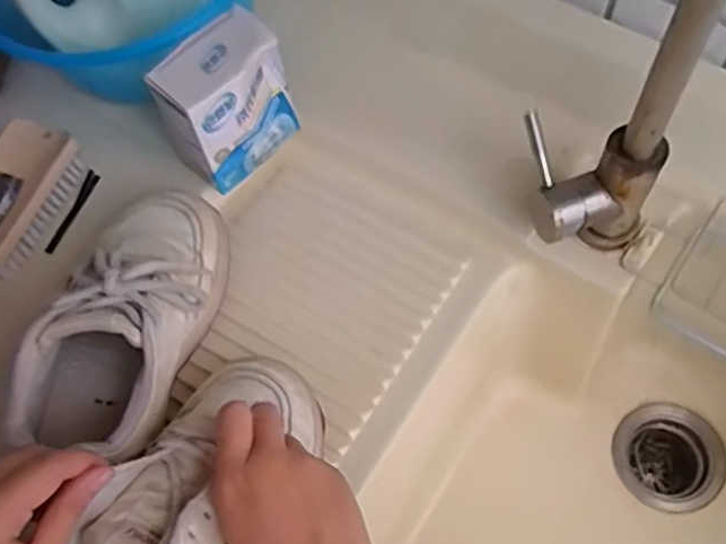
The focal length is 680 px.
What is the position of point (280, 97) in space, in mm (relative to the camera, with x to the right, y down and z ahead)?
(-66, -137, 561)

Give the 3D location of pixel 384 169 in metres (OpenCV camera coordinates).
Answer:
(0.019, -0.089, 0.622)

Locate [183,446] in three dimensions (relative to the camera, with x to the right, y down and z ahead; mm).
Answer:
(-105, 102, 389)

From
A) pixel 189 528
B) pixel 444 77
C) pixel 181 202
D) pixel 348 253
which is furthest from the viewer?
pixel 444 77

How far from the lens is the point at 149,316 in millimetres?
408

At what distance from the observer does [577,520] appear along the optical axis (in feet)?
2.06

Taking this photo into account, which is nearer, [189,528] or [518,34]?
[189,528]

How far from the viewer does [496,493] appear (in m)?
0.64

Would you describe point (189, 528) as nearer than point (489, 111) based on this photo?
Yes

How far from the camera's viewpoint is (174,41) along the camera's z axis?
0.52 m

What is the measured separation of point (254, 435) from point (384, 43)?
16.33 inches

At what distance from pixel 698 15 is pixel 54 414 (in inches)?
17.44

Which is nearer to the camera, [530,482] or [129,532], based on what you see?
[129,532]

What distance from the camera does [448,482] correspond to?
63.5cm

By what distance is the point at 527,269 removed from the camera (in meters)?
0.56

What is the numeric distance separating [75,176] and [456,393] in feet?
1.26

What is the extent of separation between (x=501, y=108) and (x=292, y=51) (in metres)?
0.20

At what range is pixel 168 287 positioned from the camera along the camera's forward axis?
0.43 m

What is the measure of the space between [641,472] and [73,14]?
26.38 inches

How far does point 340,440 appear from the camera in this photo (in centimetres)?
47.6

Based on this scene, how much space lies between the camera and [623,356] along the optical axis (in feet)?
2.26

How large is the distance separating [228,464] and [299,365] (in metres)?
0.17

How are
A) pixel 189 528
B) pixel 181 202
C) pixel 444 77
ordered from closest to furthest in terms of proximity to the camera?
pixel 189 528, pixel 181 202, pixel 444 77
